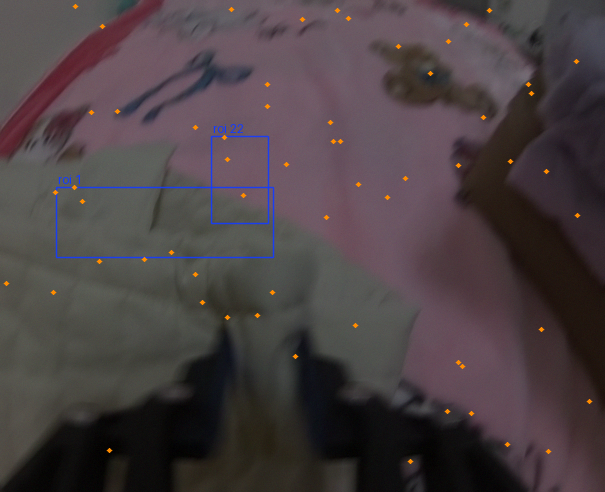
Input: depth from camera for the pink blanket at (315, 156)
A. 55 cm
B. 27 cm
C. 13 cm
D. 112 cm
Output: B. 27 cm
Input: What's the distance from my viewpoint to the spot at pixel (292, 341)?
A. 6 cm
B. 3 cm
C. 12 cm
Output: C. 12 cm
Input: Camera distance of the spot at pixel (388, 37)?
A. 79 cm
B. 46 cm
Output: B. 46 cm
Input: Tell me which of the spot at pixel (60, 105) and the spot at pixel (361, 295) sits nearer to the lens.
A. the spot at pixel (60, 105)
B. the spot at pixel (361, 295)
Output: B. the spot at pixel (361, 295)
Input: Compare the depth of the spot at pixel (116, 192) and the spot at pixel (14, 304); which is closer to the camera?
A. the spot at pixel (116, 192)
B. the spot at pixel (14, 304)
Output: B. the spot at pixel (14, 304)
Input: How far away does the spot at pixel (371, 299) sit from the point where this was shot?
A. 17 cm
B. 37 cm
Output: A. 17 cm
